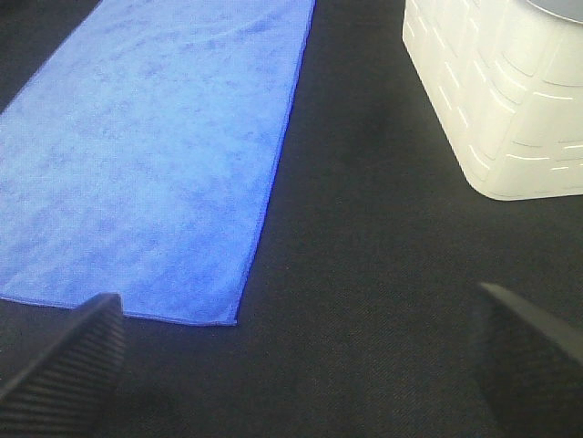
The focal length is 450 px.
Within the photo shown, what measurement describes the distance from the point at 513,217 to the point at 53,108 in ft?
1.707

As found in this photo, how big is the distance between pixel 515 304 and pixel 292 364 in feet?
0.905

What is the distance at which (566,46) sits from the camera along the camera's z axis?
31.4 centimetres

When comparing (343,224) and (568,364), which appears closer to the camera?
(568,364)

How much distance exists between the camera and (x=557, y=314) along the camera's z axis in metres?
0.377

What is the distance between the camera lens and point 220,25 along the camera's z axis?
655 millimetres

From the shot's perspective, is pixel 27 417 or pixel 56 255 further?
pixel 56 255

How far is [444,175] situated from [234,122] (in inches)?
9.42

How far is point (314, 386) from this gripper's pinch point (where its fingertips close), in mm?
248

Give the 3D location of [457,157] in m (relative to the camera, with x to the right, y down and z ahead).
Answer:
(0.174, -0.048, 0.481)

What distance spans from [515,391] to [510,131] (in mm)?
331

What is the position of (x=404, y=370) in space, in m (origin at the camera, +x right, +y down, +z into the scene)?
(0.086, 0.127, 0.351)

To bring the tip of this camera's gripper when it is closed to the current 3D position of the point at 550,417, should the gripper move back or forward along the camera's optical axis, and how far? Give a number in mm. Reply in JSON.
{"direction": "back", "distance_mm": 34}

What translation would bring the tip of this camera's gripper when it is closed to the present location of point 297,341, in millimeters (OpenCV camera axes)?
(4, 79, 245)

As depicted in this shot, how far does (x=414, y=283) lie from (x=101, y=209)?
30.4 centimetres

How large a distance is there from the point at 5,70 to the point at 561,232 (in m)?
0.671

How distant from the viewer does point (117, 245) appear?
0.423 metres

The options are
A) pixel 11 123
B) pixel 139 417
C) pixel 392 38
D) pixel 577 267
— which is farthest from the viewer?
pixel 392 38

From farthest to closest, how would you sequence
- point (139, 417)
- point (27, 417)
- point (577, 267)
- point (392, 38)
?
1. point (392, 38)
2. point (577, 267)
3. point (139, 417)
4. point (27, 417)

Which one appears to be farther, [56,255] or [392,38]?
[392,38]

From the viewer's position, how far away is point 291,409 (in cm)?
33.4

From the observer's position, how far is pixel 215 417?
331 millimetres

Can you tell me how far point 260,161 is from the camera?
19.27 inches

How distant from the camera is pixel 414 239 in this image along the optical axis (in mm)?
424

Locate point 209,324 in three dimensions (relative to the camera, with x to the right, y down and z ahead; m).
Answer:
(-0.068, 0.099, 0.374)

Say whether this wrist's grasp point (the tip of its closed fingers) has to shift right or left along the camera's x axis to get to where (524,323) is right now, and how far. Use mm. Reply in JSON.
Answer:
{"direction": "right", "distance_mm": 48}

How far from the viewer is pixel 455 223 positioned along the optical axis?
17.15 inches
